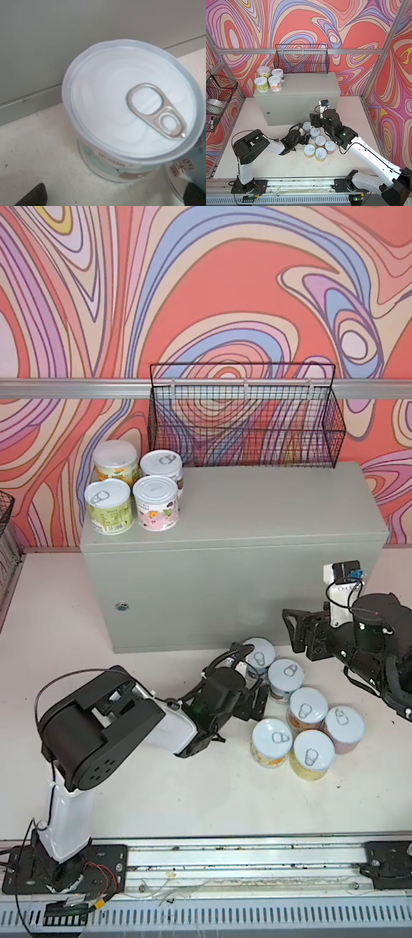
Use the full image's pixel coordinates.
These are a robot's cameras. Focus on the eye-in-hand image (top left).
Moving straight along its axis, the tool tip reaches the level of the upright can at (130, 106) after 0.006 m.
